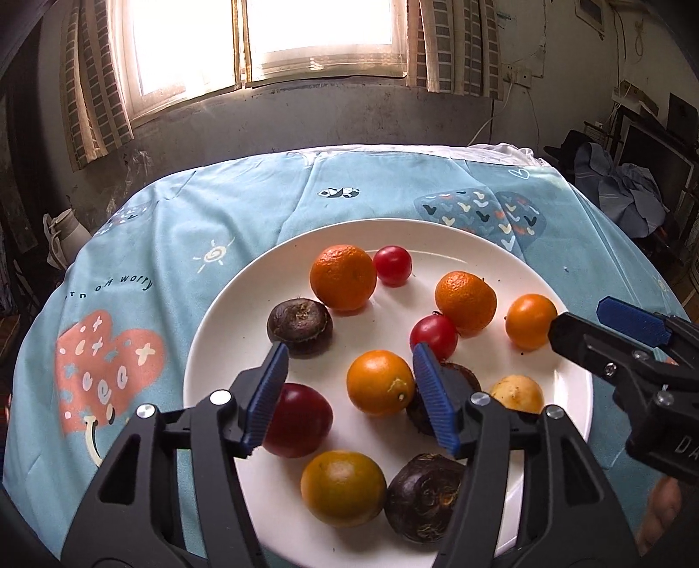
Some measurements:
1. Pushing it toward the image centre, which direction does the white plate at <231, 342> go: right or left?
right
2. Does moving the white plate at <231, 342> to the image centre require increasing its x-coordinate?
yes
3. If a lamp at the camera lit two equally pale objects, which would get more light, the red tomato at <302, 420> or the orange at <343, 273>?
the red tomato
